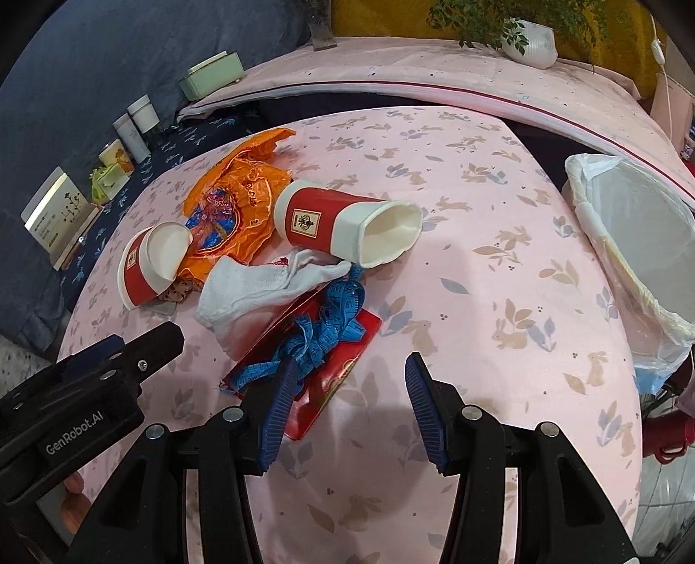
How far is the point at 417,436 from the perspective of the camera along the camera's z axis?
12.4 centimetres

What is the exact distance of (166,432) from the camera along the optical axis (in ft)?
0.197

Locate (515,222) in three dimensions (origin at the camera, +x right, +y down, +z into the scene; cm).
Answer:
(13.4, -4.9, 18.7)

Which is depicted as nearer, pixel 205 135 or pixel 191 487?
pixel 191 487

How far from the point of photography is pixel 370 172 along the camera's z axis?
0.257 meters

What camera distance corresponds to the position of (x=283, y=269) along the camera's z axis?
0.161 metres

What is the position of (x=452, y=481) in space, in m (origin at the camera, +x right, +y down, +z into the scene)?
(0.054, 0.102, 0.106)

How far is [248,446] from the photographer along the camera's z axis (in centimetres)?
6.2

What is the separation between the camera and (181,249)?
19.0 centimetres

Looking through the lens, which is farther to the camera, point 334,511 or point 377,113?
point 377,113

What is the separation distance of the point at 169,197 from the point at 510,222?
0.452 metres

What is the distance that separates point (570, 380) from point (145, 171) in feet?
3.000

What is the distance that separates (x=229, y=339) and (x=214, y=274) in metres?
0.052

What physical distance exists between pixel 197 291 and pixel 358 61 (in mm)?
614

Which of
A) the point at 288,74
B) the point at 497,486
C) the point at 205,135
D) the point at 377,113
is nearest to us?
the point at 497,486

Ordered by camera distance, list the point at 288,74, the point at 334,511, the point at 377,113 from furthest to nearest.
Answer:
the point at 288,74, the point at 377,113, the point at 334,511

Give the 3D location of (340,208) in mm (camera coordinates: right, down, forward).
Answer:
(-4, -39, 142)

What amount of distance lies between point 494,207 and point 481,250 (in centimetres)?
5.2

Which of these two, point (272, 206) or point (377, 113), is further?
point (377, 113)

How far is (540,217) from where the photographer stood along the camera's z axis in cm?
18.3

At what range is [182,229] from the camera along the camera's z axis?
0.633ft

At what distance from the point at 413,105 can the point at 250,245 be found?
359 mm

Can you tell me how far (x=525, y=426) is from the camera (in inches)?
4.39
